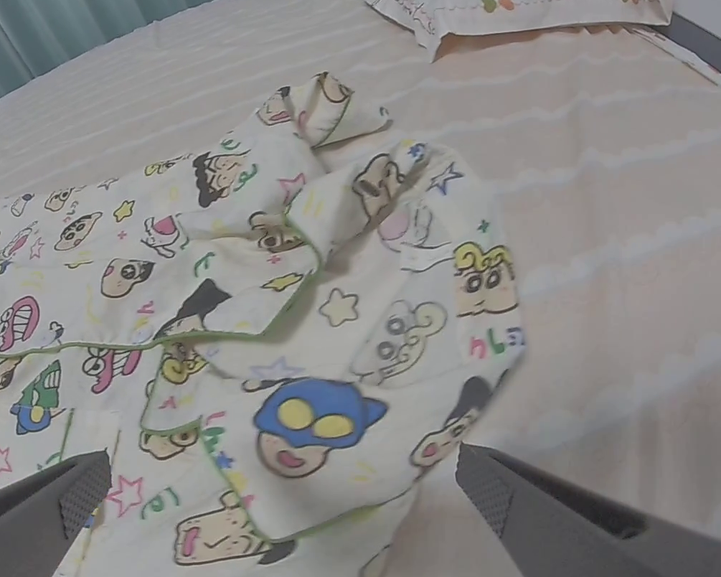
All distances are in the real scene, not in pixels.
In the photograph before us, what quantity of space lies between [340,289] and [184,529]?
5.79 inches

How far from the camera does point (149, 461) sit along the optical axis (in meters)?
0.157

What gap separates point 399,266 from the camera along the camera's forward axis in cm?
21.6

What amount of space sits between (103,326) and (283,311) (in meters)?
0.125

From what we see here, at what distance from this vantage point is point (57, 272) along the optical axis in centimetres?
23.0

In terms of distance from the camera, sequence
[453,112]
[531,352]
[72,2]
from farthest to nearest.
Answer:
[72,2] > [453,112] > [531,352]

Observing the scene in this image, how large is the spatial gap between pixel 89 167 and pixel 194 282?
290 millimetres

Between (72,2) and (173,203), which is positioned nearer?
(173,203)

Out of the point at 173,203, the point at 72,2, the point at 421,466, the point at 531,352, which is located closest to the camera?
the point at 421,466

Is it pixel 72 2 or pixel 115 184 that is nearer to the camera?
pixel 115 184

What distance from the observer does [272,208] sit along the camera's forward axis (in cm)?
21.0

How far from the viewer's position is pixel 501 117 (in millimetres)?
302

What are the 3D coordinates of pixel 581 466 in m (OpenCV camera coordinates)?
(0.100, 0.077, 0.149)

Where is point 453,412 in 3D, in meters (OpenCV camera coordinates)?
(0.037, 0.047, 0.142)

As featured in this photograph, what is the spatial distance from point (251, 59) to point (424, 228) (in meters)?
0.421

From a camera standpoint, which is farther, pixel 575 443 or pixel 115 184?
pixel 115 184

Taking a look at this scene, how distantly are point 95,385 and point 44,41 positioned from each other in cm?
166.9

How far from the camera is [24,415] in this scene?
171 mm

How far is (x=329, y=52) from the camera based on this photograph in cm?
42.7

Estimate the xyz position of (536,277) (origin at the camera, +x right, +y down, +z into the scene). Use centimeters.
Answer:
(10.0, -0.6, 20.7)

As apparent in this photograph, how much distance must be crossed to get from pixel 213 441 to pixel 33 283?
236 millimetres

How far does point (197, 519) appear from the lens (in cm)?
13.7

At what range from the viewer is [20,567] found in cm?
3.8
